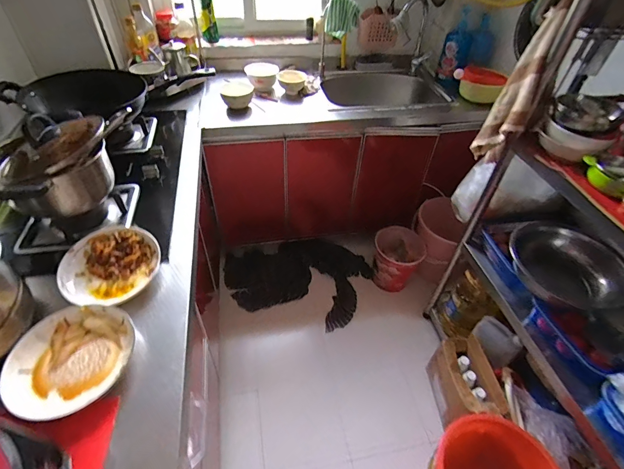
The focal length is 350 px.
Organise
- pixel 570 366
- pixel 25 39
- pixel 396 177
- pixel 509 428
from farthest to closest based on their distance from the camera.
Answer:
1. pixel 396 177
2. pixel 25 39
3. pixel 509 428
4. pixel 570 366

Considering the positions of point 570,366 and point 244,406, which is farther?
point 244,406

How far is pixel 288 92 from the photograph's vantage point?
1.47 metres

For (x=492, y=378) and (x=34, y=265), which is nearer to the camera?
(x=34, y=265)

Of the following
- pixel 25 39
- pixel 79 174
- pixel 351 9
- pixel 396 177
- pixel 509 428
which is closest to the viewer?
pixel 79 174

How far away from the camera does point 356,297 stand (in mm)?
1711

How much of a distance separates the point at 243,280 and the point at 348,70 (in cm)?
118.9

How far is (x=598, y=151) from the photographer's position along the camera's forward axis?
2.708ft

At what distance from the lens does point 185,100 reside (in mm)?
1398

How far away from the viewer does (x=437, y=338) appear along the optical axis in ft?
4.93

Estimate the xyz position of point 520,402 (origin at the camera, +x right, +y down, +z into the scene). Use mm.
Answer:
(715, 577, 1189)

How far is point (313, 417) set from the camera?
1297mm

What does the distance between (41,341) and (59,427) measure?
0.604ft

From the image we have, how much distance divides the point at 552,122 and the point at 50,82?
163.5 centimetres

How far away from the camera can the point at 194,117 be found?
4.242 ft

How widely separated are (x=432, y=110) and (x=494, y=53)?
46.9 cm

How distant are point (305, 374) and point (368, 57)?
1.52 metres

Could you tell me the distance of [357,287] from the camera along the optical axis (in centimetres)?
174.7

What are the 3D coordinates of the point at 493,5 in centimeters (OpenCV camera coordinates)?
(77.5, -97.5, 147.4)

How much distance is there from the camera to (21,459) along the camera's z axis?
433 millimetres

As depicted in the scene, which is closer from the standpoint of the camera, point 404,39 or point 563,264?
point 563,264

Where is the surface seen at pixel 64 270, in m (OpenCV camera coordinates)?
(-0.526, 0.076, 0.734)

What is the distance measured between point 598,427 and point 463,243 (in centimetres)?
61.9
